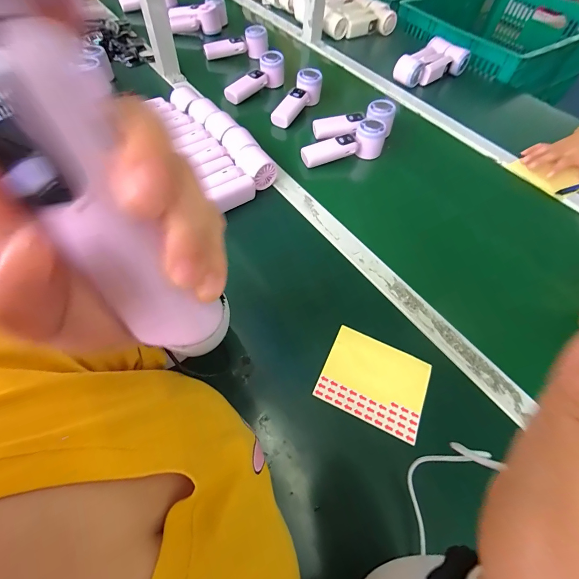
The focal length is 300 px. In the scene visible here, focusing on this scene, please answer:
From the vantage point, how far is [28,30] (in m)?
0.07

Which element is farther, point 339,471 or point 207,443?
point 339,471

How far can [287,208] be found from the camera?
52.5cm

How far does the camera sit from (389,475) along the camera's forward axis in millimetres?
489

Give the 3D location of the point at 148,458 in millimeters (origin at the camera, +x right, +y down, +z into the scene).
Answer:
(-90, 108, 190)

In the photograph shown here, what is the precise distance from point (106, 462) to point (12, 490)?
0.04 metres

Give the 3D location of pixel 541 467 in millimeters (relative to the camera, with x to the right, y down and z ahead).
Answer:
(68, 48, 80)

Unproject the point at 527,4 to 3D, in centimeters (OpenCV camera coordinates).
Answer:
(95.2, -114.3, 119.6)

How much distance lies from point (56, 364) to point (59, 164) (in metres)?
0.16

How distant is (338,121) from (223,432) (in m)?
0.62

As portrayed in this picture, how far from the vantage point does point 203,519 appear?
7.51 inches

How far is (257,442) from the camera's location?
272 mm

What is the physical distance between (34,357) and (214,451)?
0.14 m

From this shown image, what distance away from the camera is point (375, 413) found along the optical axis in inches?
13.44

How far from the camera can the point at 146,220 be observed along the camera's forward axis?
0.09 metres

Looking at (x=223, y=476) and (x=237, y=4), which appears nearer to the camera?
(x=223, y=476)

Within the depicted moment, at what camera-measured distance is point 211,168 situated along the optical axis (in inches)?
19.06

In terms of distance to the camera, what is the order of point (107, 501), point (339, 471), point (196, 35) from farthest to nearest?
1. point (196, 35)
2. point (339, 471)
3. point (107, 501)

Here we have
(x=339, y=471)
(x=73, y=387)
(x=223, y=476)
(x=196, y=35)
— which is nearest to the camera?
(x=73, y=387)

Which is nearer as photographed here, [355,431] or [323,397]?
[323,397]

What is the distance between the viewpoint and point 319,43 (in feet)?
2.84

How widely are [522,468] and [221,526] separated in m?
0.19

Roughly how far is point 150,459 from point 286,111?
66.4 cm
